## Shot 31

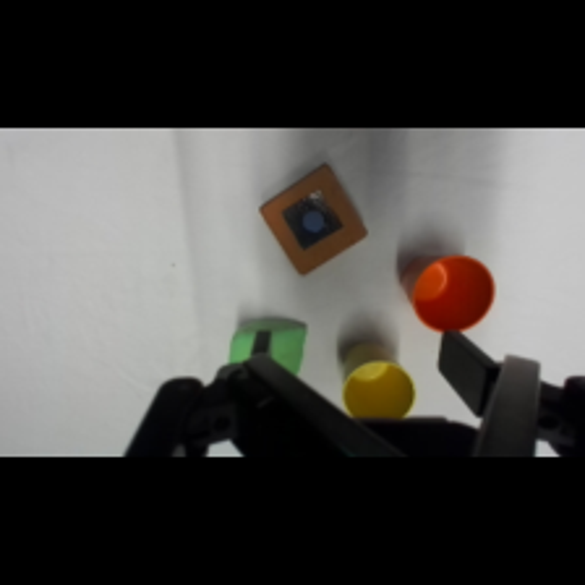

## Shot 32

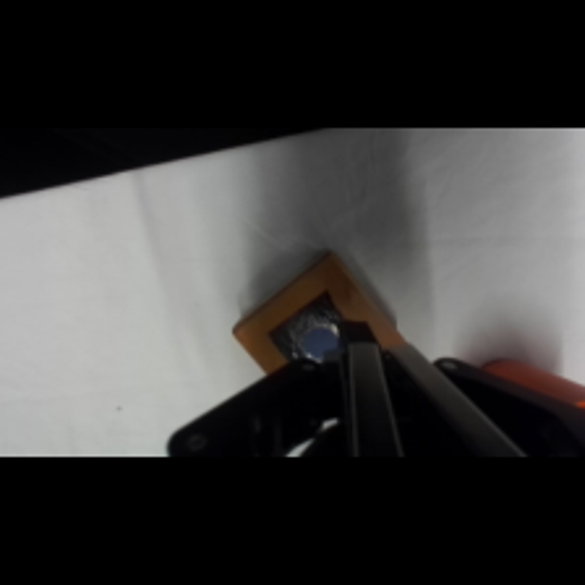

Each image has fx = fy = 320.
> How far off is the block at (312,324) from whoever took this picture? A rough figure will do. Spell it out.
Twenty-one centimetres.
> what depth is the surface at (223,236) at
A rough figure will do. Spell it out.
Twenty-four centimetres.
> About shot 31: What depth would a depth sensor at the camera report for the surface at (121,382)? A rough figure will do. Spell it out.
Forty-five centimetres.
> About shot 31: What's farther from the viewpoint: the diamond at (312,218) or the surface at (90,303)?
The surface at (90,303).
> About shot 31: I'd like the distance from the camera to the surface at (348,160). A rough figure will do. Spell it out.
Thirty-seven centimetres.
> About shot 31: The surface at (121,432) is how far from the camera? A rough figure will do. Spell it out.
Forty-seven centimetres.
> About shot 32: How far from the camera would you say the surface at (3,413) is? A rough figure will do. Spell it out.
Twenty-eight centimetres.
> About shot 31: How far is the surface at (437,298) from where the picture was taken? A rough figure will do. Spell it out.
Thirty-nine centimetres.
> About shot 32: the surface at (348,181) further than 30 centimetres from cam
Nope.
